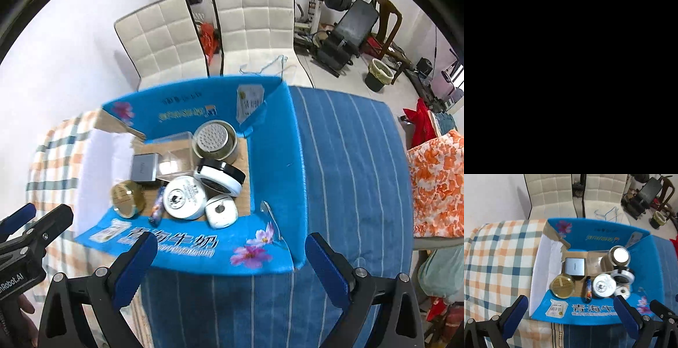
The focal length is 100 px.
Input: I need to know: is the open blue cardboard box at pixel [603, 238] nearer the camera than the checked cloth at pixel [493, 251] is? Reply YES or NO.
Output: YES
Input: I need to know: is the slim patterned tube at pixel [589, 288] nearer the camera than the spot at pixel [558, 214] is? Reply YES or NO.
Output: YES
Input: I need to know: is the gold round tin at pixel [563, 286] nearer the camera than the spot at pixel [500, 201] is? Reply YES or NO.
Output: YES
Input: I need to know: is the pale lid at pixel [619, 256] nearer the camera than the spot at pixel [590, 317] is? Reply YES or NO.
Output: NO
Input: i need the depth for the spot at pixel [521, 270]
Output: Maybe 33.0 cm.
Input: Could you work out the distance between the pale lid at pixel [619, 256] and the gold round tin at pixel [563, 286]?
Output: Estimated: 18.2 cm.
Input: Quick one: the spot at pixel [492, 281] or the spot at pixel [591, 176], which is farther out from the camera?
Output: The spot at pixel [591, 176].
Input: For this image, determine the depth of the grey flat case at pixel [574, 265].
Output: The camera is 29.7 cm from the grey flat case at pixel [574, 265].
